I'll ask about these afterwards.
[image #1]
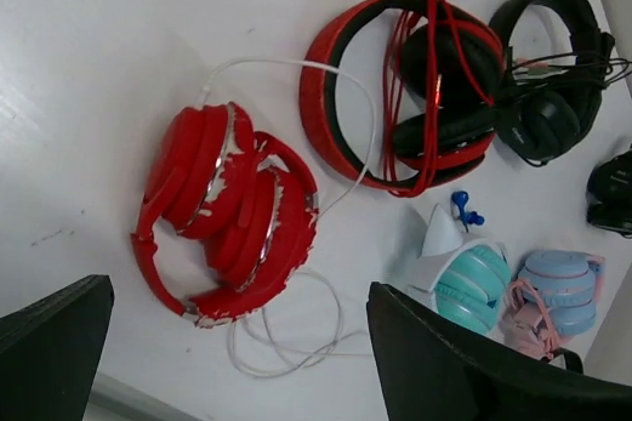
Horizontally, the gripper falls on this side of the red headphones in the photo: right
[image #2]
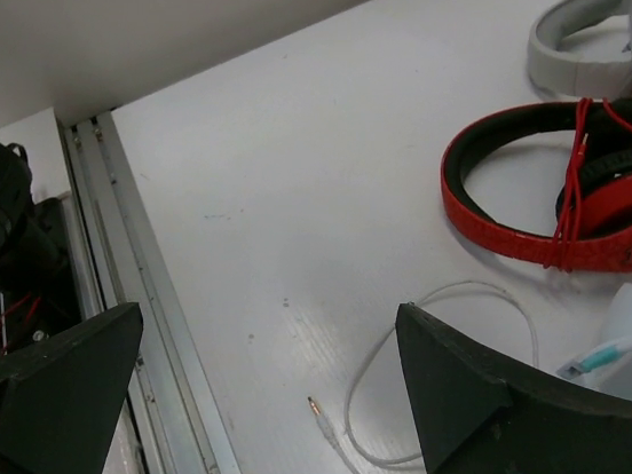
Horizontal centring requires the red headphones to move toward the left.
